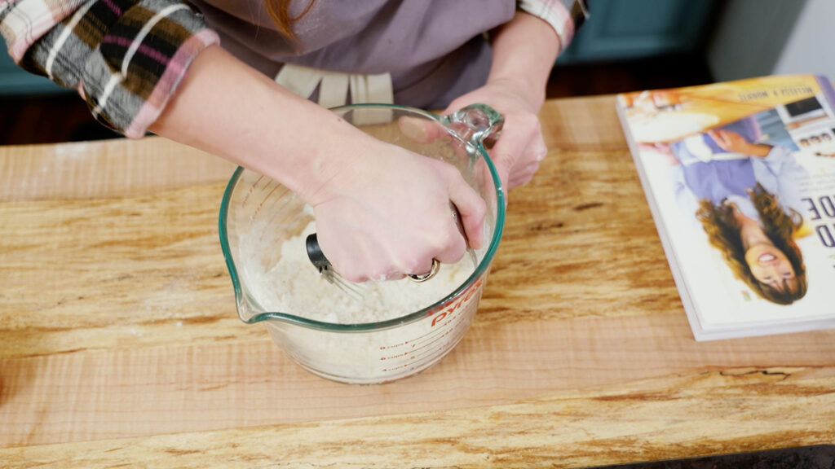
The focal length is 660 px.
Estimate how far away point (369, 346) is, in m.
0.58
